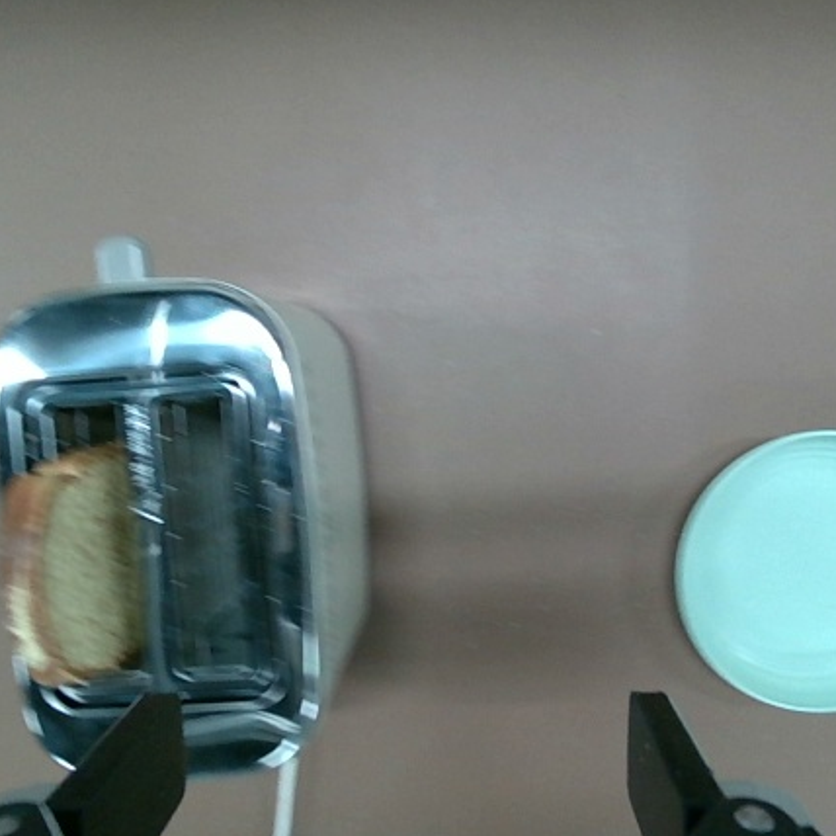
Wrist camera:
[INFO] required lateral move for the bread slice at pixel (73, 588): left
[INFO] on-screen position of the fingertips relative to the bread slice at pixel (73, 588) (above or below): below
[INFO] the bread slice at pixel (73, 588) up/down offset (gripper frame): down 2.9 centimeters
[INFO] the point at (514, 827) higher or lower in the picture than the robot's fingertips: lower
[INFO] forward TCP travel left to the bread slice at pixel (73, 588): 17.7 centimeters
